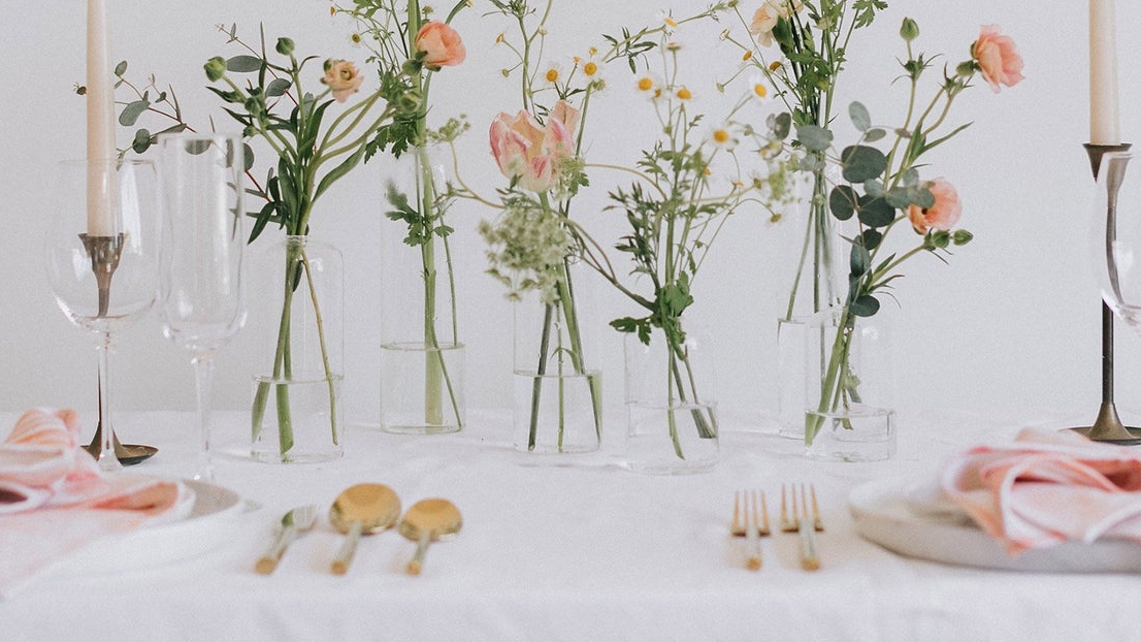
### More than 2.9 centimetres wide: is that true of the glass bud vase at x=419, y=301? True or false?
True.

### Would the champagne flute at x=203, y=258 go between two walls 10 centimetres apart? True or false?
True.

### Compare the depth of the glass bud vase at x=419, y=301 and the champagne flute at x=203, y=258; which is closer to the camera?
The champagne flute is closer to the camera.

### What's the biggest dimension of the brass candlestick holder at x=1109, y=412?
around 21 centimetres

